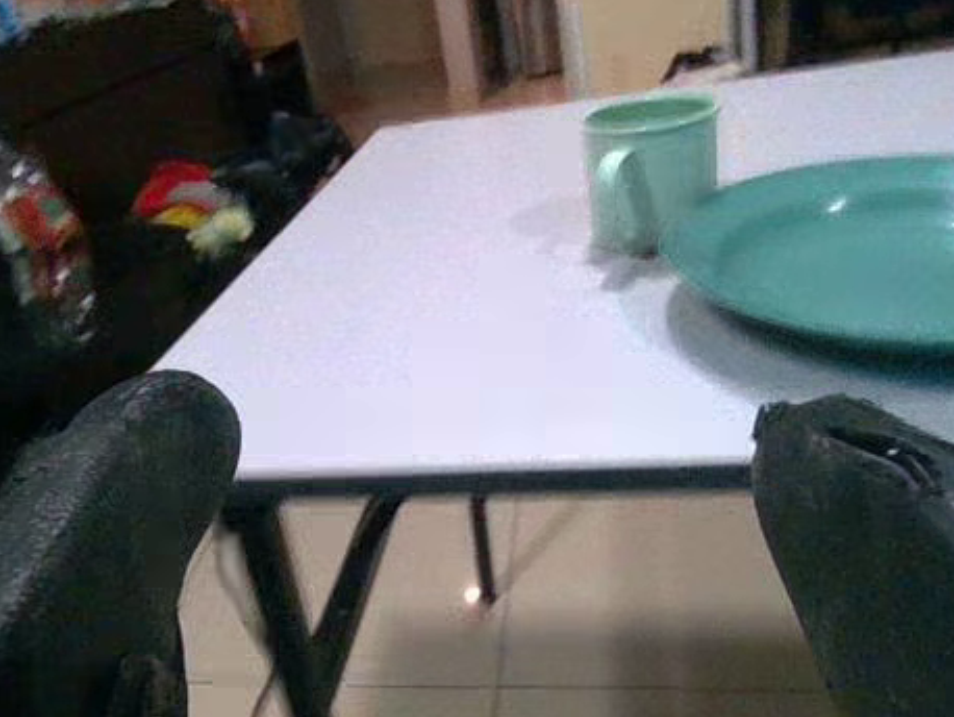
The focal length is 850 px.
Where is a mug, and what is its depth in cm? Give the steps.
Location: (650, 146)
Opposite edges: (588, 174), (715, 174)
Apparent size = 715 − 588 = 127 px
True size ≈ 7.0 cm
Depth = focal length × true size / apparent size = 850 × 7.0 / 127 = 46.9 cm
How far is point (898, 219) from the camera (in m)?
0.44
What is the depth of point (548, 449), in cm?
33.0
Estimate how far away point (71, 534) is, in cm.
6.5
